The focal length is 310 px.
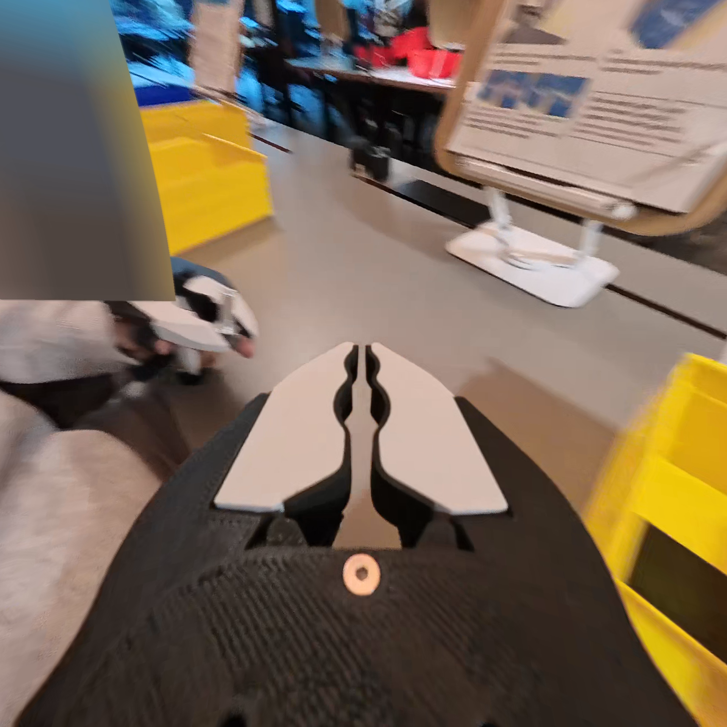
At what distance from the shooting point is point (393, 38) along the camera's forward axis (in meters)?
2.23

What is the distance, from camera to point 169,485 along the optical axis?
0.224ft

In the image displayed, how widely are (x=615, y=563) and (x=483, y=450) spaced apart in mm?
134

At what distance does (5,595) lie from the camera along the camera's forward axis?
0.19 metres

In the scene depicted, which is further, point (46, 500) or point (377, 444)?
point (46, 500)

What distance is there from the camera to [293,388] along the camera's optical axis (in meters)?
0.10

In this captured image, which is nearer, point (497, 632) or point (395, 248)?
point (497, 632)

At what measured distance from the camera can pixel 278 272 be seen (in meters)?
0.49

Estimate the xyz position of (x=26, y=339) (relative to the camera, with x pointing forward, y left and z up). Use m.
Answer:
(0.301, 0.332, 0.023)

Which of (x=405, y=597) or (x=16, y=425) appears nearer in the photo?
(x=405, y=597)

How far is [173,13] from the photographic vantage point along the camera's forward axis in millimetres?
4335

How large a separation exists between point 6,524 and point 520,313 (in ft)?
1.79

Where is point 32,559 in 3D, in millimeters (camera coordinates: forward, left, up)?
(209, 226, -134)

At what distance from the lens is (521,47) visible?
357 mm

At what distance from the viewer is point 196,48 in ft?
3.61

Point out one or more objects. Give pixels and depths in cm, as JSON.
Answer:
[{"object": "table", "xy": [354, 255], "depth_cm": 52.3}, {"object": "white stand", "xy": [531, 267], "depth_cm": 48.6}]

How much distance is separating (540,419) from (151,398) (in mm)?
418

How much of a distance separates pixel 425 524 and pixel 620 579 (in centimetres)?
15.1
